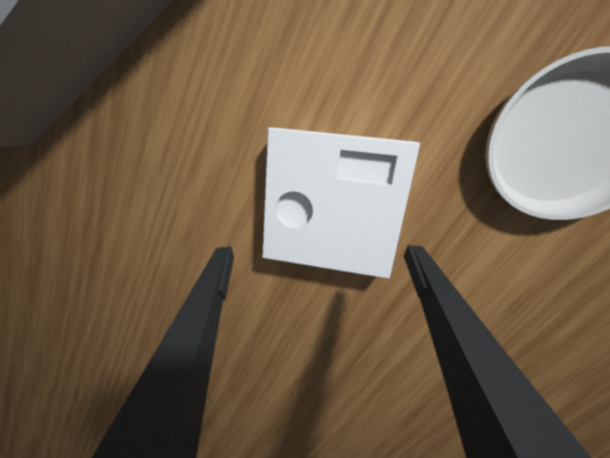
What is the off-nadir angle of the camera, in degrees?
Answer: 22 deg
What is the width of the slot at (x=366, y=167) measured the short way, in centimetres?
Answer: 1.5 cm
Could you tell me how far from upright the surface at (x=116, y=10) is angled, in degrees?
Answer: 0 deg
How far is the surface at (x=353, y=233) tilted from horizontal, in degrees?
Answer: 0 deg
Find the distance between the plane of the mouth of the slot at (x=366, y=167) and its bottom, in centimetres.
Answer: 0.4 cm
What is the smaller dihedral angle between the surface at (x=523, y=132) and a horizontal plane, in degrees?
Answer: 0 deg
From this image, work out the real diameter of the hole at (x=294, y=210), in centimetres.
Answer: 2.2 cm
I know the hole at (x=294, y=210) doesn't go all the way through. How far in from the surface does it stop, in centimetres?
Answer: 0.7 cm
